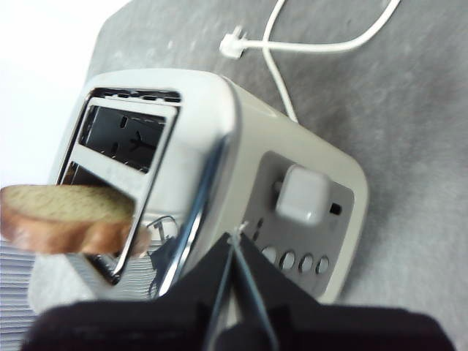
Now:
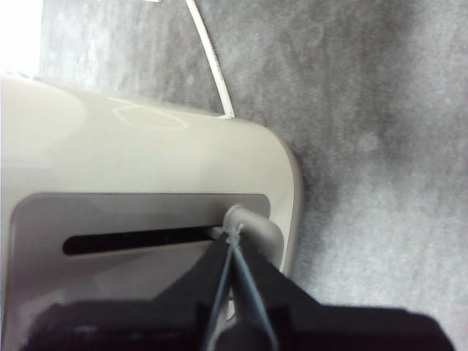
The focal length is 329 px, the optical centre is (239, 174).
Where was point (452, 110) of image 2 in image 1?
out of view
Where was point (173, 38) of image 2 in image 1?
[248, 85]
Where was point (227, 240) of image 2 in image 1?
on the gripper
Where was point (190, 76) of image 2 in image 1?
hidden
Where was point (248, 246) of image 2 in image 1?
on the gripper
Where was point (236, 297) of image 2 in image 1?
on the gripper
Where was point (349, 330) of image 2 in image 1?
on the gripper
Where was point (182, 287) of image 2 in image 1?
on the gripper
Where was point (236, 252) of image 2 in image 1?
on the gripper
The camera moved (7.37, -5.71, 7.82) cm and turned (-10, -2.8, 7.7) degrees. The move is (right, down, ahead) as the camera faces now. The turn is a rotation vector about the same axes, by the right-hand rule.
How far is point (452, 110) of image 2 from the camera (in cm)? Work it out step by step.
Match in image 1: out of view, so can't triangulate
Estimated depth: about 14.8 cm
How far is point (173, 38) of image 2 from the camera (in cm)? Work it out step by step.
Match in image 1: (248, 85)
Lens distortion: small
Corrected for the turn = (248, 85) rotated by (10, 2.8, -7.7) degrees = (248, 18)
Disparity in x = 248 - 173 = 75 px
Pixels from centre = 248 - 239 = 9 px
Depth = (focal length * move right - pixels from centre * move ahead) / disparity = (329 * 7.37 - 9 * 7.82) / 75 = (2424.73 - 70.38) / 75 = 2354.35 / 75 = 31.4 cm
